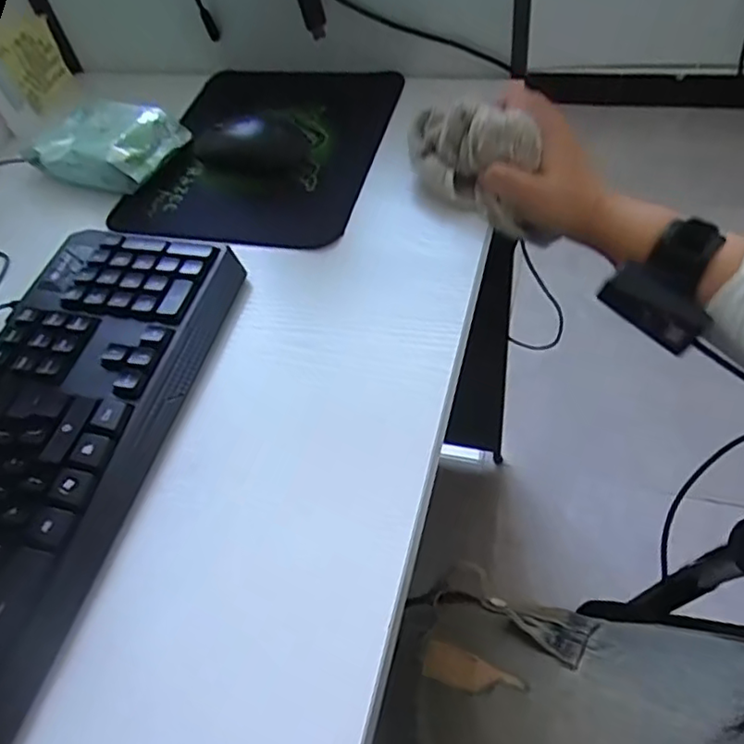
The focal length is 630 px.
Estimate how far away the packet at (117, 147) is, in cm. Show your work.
Edges: (32, 140), (188, 140)
Physical size ~ 13.7 cm
Size in the image = 188 - 32 = 156 px
Depth = focal length * physical size / size in the image = 630 * 13.7 / 156 = 55.3 cm
